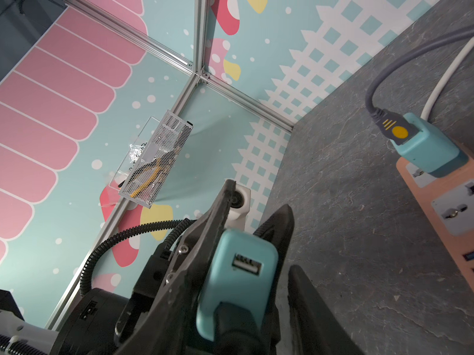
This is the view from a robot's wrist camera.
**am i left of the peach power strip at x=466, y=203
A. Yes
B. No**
A

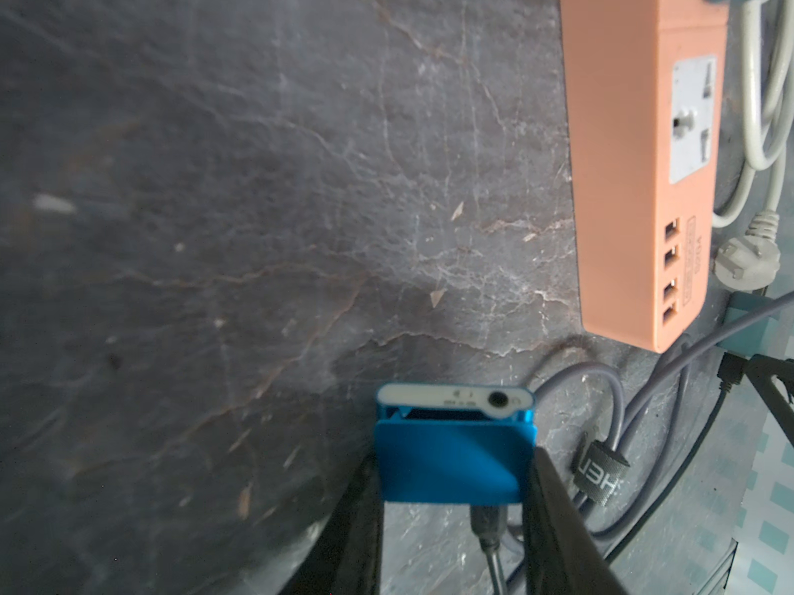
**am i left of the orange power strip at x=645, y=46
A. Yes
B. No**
A

